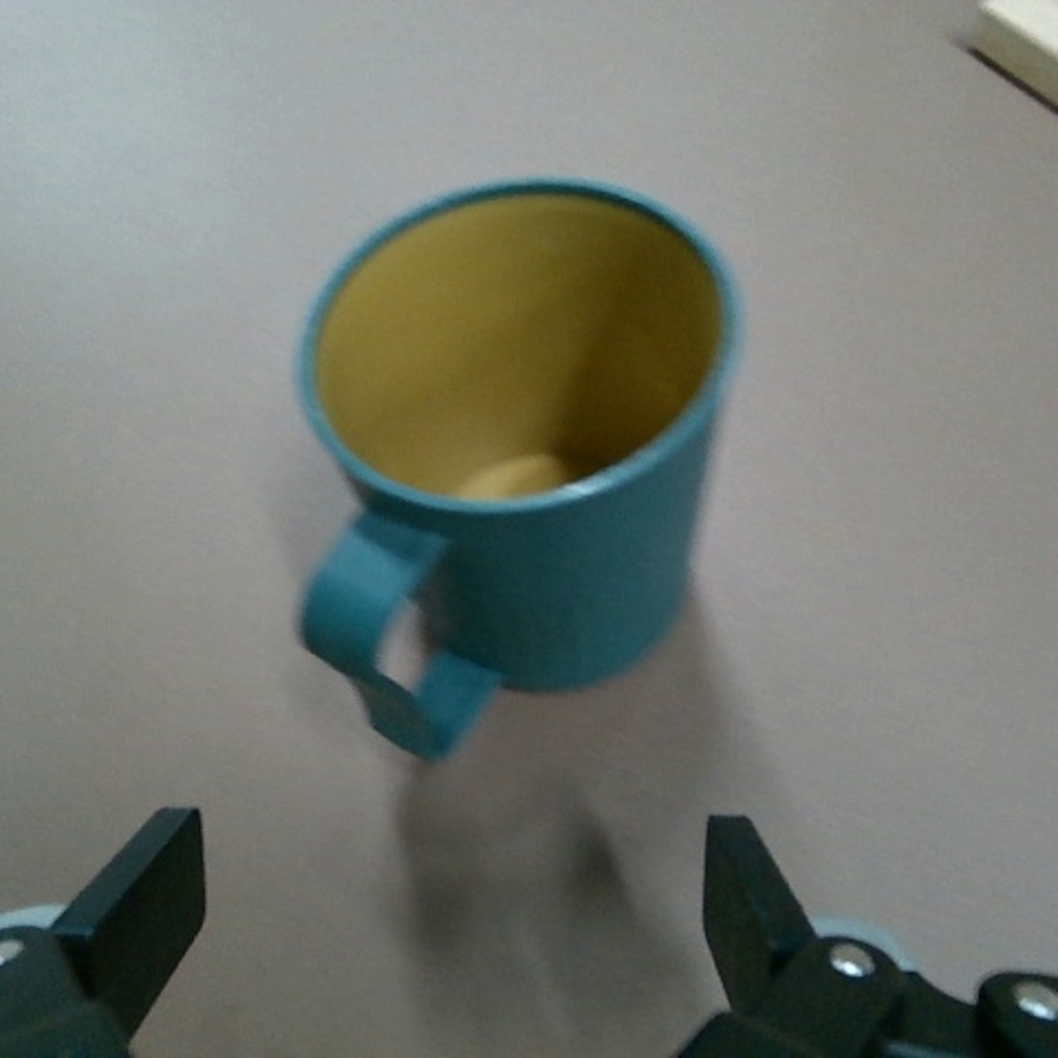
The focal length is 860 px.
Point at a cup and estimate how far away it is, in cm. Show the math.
Pixel: (519, 353)
Endpoints: (520, 184), (520, 688)
Size in pixels = 688 − 184 = 504 px
Real size ≈ 11.9 cm
Distance = focal length × real size / size in pixels = 860 × 11.9 / 504 = 20.3 cm
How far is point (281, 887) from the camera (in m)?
0.20
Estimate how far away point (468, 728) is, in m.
0.22
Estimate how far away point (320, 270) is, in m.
0.31
